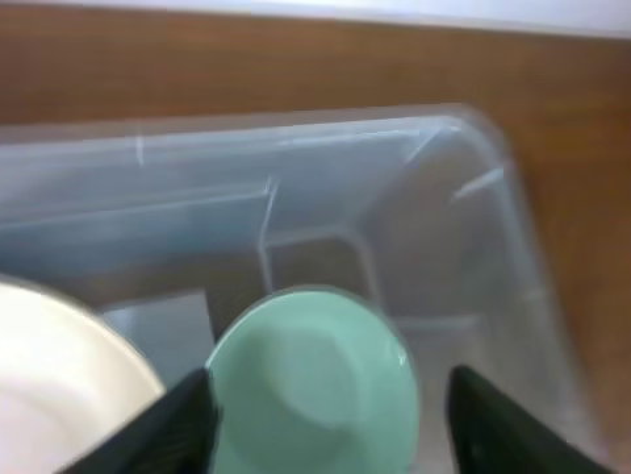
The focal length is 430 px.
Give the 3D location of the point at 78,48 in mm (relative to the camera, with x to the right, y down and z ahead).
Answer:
(-161, -128, 296)

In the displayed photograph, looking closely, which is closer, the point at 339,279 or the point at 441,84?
the point at 339,279

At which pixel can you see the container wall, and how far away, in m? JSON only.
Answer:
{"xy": [492, 237], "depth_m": 0.197}

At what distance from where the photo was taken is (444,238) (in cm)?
22.9

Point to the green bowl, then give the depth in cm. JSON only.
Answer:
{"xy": [313, 382], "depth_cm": 24.5}

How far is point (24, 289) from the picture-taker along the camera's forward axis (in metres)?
0.182

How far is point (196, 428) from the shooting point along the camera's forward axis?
83 millimetres

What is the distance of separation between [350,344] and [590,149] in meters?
0.342

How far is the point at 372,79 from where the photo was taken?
1.178 feet

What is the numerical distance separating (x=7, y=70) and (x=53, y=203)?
16.5cm

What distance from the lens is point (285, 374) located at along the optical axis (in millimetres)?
244

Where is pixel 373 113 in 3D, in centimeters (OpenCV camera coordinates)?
(4.9, -10.1, 35.0)

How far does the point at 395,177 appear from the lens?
235 millimetres

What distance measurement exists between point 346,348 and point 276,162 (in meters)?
0.118

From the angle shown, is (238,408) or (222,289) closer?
(238,408)

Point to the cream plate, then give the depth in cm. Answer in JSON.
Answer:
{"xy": [21, 369], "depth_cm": 20.7}

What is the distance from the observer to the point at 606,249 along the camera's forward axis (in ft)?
1.260

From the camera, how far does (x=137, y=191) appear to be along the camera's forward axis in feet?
0.600

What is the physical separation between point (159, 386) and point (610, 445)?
352 millimetres

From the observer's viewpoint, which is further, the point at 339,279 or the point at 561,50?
the point at 561,50
